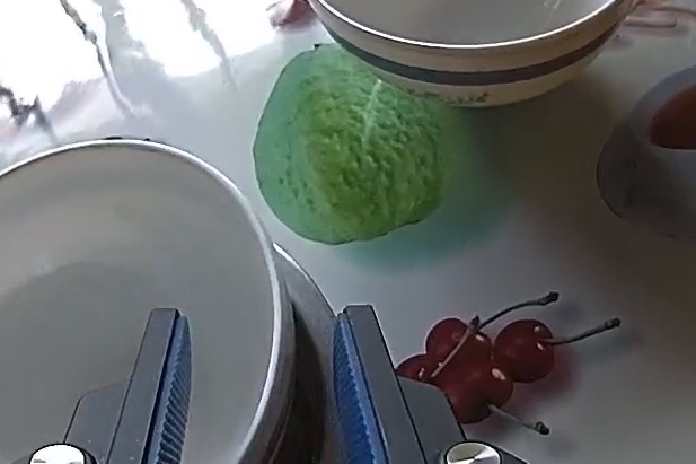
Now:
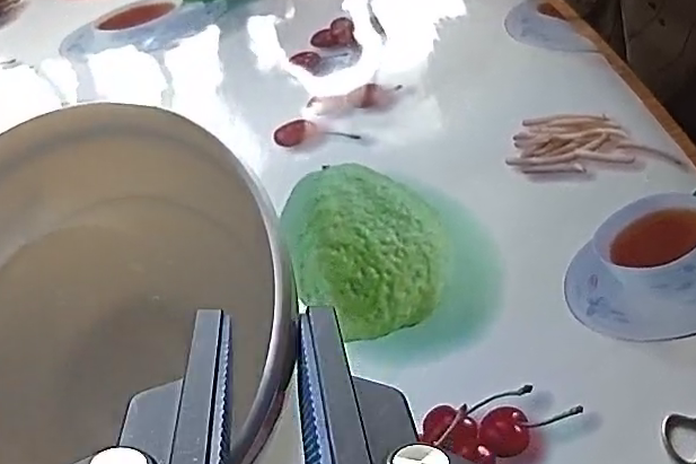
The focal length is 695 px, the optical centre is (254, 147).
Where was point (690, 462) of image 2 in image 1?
out of view
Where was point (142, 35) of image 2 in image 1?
out of view
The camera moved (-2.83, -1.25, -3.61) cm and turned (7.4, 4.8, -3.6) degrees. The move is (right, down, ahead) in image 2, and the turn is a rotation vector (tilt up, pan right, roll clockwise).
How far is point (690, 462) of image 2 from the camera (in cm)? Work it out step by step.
In image 1: out of view, so can't triangulate
Depth ≈ 18.1 cm
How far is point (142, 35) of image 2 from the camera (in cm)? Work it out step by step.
In image 1: out of view, so can't triangulate
Depth ≈ 42.9 cm
